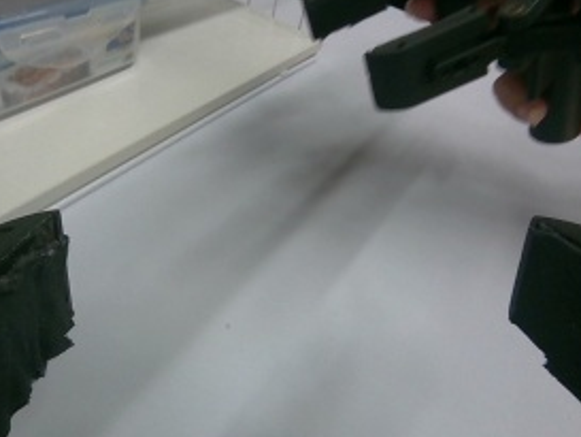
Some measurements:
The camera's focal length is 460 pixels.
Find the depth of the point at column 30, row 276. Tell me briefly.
The depth is 7.3 centimetres.
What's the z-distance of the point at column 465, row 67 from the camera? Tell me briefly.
I'd say 15.8 centimetres.
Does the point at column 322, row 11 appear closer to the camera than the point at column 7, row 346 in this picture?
No.
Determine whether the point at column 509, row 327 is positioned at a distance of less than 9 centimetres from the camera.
No.
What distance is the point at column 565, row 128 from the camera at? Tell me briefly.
That's 24.3 centimetres.
